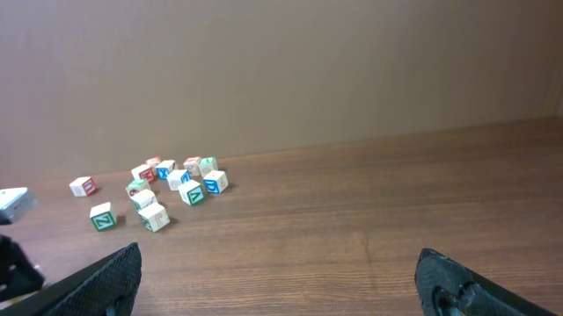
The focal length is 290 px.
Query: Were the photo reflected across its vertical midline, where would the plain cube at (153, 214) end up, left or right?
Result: Right.
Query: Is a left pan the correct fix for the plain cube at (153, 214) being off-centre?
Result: Yes.
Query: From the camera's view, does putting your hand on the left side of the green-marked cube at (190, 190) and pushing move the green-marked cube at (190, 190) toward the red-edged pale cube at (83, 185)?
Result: No.
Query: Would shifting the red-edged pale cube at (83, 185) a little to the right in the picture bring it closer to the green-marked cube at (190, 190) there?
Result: Yes.
